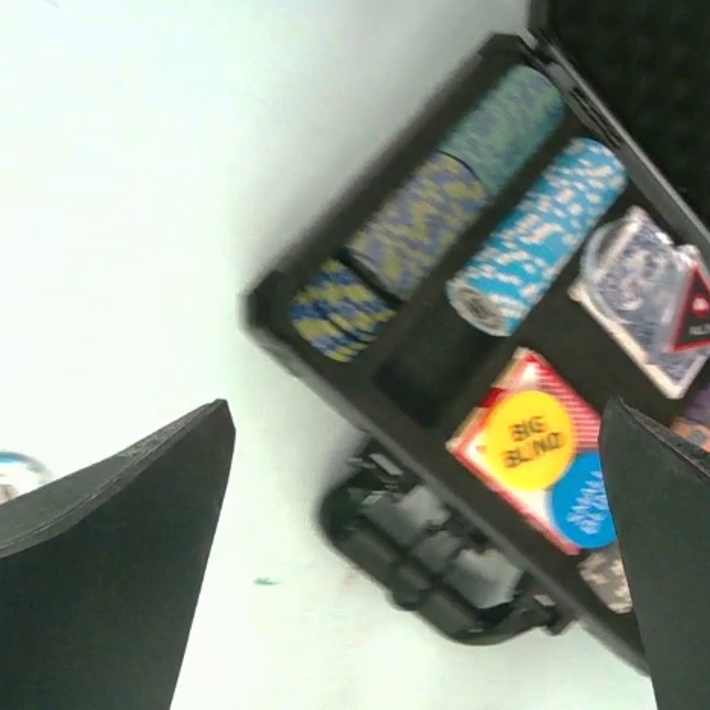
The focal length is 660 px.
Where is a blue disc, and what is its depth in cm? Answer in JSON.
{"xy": [578, 496], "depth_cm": 33.7}
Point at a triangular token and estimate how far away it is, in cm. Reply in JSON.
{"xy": [703, 329], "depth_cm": 36.5}
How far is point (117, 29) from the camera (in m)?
0.32
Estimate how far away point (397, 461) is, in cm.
32.0
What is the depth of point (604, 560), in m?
0.35
